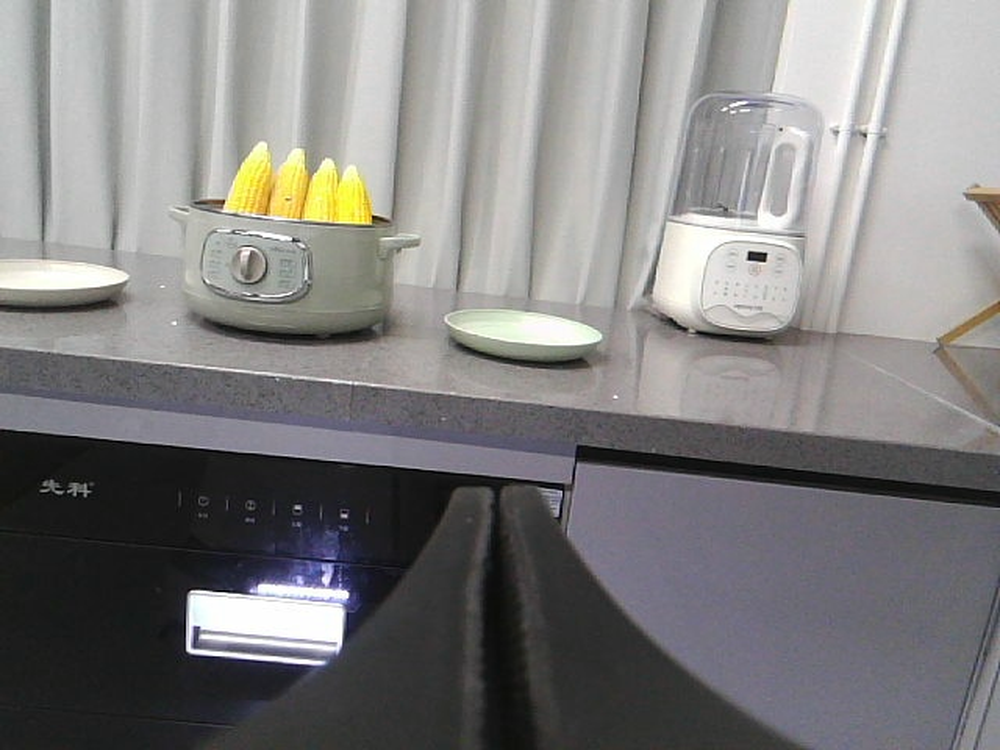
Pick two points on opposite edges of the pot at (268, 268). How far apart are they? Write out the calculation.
Real size ≈ 23.3 cm
Opposite edges: (182, 259), (392, 282)
Size in pixels = √((392 - 182)² + (282 - 259)²) = 211 px
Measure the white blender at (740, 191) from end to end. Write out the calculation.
Real size ≈ 35.5 cm
Opposite edges: (719, 333), (756, 94)
Size in pixels = √((756 - 719)² + (333 - 94)²) = 242 px
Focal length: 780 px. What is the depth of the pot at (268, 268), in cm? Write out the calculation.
Depth = focal length · real size / size in pixels = 780 · 23.3 / 211 = 86.1 cm
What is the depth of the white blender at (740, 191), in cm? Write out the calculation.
Depth = focal length · real size / size in pixels = 780 · 35.5 / 242 = 114.4 cm
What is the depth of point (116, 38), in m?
1.297
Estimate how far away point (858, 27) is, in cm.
127.3
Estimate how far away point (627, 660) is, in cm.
7.4
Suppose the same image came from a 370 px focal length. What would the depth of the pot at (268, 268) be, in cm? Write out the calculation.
Depth = focal length · real size / size in pixels = 370 · 23.3 / 211 = 40.9 cm
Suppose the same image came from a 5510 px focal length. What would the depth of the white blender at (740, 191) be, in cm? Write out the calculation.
Depth = focal length · real size / size in pixels = 5510 · 35.5 / 242 = 808.3 cm
